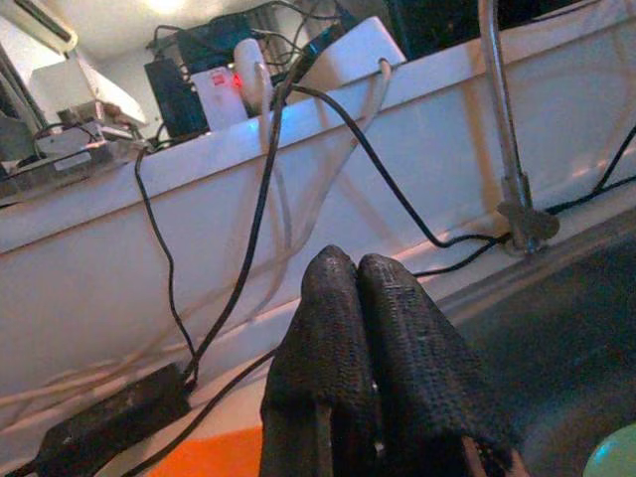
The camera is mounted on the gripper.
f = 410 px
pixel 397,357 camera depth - 63 mm
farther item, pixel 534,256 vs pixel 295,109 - Pixel 534,256
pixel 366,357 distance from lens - 63 mm
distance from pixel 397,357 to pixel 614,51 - 586 mm
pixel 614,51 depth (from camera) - 473 mm
